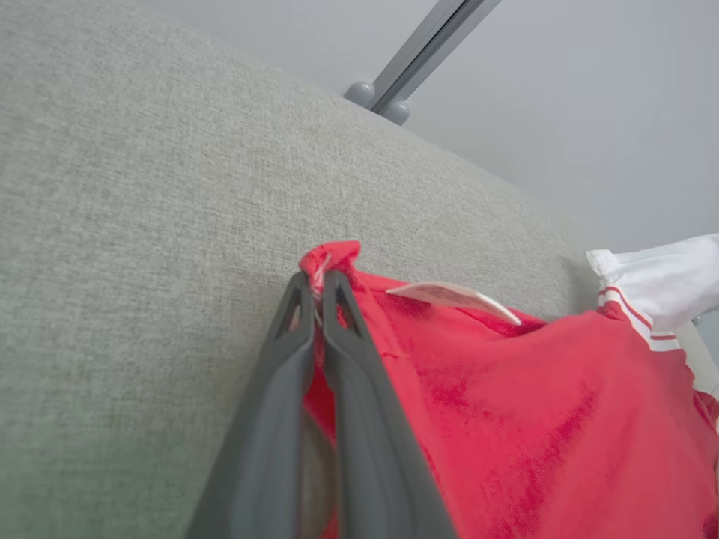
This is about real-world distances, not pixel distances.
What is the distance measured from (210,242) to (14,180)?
0.061m

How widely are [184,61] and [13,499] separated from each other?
180mm

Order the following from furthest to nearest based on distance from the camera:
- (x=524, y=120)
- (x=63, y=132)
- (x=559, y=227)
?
(x=524, y=120) → (x=559, y=227) → (x=63, y=132)

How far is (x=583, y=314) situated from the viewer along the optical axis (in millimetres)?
257

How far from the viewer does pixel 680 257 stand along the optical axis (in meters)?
0.311

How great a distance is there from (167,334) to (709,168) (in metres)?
0.964

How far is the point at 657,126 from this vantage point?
0.627m

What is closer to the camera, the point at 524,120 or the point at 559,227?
the point at 559,227

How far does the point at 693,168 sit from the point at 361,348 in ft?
3.011

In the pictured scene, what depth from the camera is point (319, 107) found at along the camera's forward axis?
210mm

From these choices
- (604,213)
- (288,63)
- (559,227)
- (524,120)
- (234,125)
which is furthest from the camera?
(604,213)

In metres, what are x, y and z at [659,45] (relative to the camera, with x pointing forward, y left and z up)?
(0.504, -0.408, 0.305)

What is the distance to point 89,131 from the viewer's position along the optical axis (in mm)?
120

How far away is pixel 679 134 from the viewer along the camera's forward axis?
0.644 m

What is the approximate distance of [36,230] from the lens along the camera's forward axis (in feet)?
0.315

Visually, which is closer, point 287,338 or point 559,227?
point 287,338

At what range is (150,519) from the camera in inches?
3.32

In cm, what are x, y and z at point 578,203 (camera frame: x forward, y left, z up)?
(79.8, -45.6, 13.7)

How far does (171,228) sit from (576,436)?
0.665ft

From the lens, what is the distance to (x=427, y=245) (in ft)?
0.653

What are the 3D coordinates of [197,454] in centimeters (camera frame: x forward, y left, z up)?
(9.6, 4.4, -5.0)

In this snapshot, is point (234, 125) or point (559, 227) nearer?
point (234, 125)

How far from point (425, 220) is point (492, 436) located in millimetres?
112
